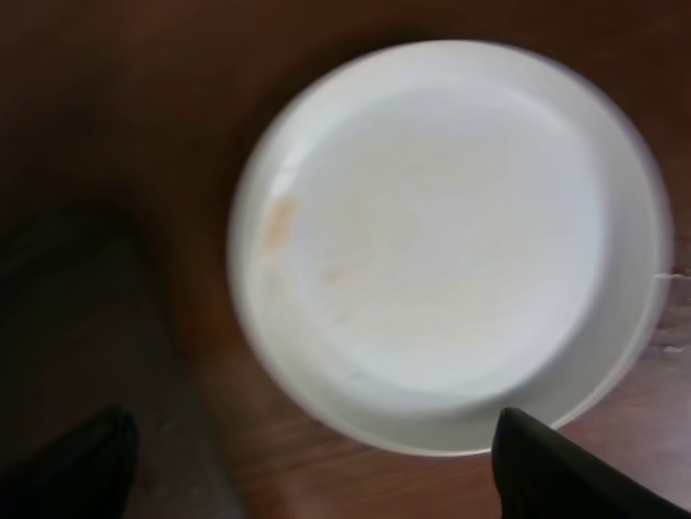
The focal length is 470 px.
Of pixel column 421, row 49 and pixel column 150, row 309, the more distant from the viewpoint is pixel column 150, row 309.
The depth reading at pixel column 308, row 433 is 10.3 in.
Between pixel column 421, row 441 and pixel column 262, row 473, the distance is 3.9 in.
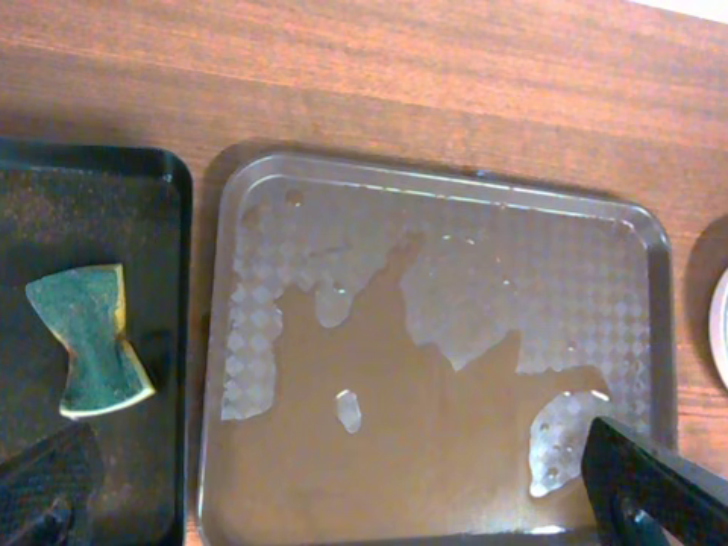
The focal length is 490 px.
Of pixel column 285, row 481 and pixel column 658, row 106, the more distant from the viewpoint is pixel column 658, row 106.
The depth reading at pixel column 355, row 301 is 15.3 in.
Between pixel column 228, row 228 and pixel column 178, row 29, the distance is 6.3 in.
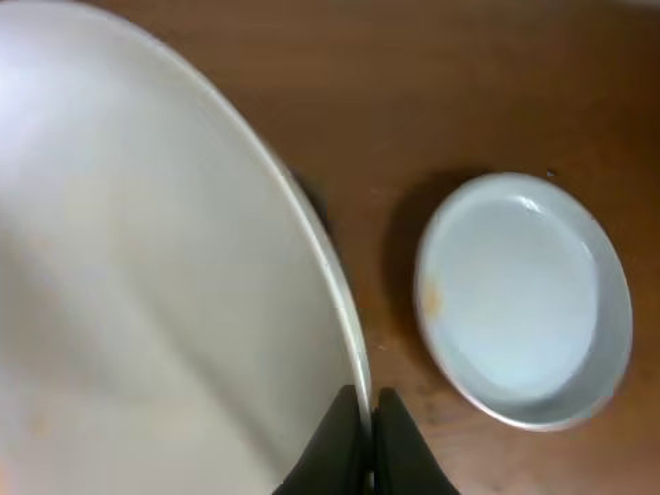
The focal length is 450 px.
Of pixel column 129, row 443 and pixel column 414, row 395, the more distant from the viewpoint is pixel column 414, row 395.
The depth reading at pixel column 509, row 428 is 12.3 in.
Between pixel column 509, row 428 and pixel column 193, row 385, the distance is 10.6 in.
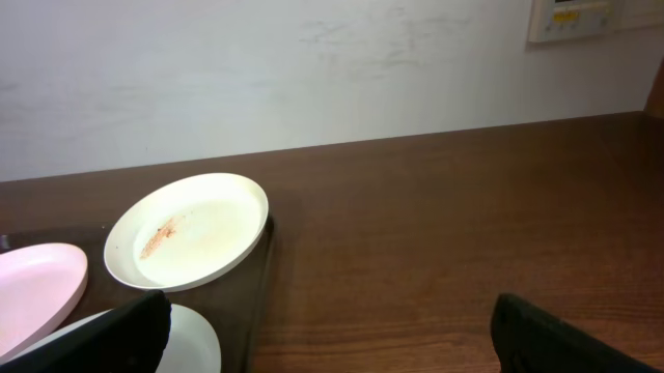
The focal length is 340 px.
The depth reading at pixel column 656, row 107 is 23.2 in.
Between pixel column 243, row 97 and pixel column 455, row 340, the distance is 19.2 in.
